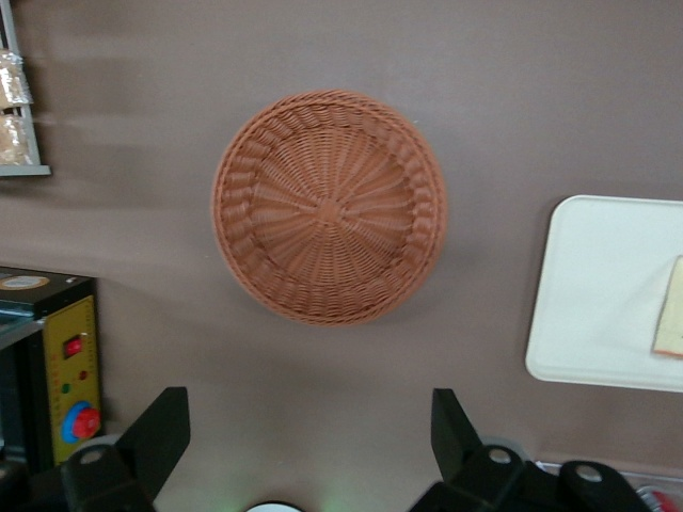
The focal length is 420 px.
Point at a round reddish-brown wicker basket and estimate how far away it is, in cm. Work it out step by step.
Location: (331, 192)
Opposite edges: (212, 207), (445, 207)
Apparent span = 445 - 212 = 233 px
Actual span ≈ 28.7 cm
Distance from the camera = focal length * actual span / apparent span = 420 * 28.7 / 233 = 51.7 cm
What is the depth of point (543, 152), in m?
0.525
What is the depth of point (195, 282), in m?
0.606
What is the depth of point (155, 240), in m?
0.595
